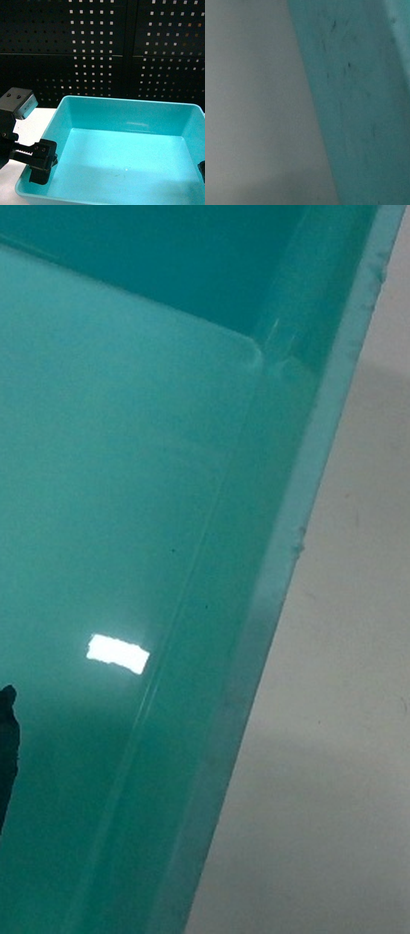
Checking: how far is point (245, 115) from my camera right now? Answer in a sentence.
The depth of point (245, 115) is 16.4 centimeters.

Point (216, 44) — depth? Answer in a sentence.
The camera sees point (216, 44) at a depth of 17.1 centimeters.

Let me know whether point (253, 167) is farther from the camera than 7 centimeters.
Yes.

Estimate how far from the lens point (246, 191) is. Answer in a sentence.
From the lens, point (246, 191) is about 15.5 centimeters away.

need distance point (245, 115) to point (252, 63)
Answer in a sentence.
The distance separating point (245, 115) and point (252, 63) is roughly 2.4 centimeters.

